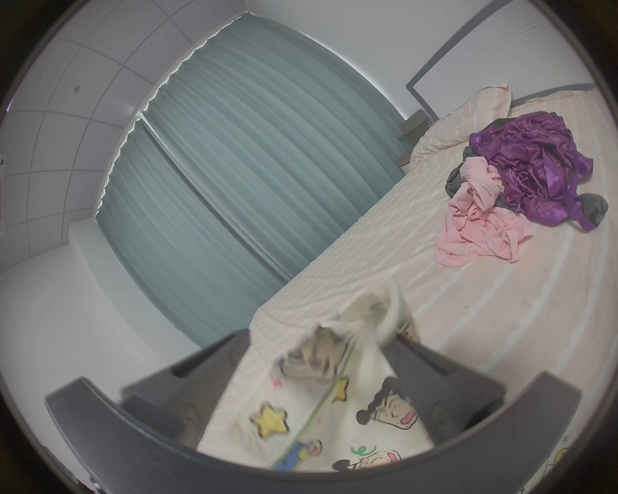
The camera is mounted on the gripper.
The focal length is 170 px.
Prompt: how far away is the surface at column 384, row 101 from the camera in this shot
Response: approximately 43.6 in

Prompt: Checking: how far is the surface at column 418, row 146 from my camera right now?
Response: approximately 33.1 in

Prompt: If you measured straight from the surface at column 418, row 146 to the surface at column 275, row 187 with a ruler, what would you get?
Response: approximately 42.3 in

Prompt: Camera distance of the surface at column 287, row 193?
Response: approximately 50.9 in

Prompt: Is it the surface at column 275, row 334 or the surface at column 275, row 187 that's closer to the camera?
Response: the surface at column 275, row 334

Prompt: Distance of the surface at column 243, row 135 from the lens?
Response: approximately 45.9 in

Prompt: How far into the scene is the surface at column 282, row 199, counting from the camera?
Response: approximately 51.4 in

